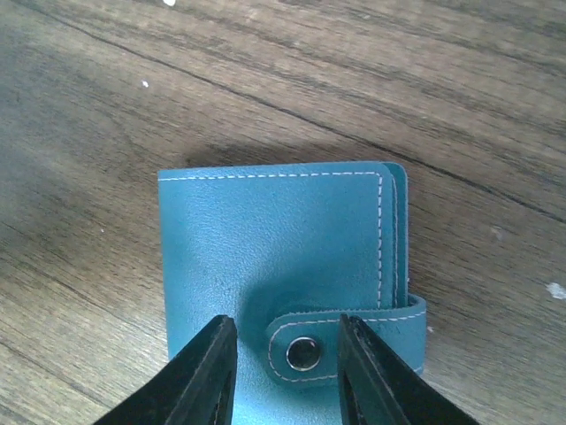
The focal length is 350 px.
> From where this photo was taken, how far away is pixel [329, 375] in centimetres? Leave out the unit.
10.1
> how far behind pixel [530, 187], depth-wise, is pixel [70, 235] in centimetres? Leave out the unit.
3.8
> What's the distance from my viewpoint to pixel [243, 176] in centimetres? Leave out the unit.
10.6
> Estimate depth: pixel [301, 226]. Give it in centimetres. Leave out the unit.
10.4
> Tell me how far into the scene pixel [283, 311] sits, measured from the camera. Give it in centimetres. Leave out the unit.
10.5
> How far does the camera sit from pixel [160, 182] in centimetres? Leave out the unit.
11.1
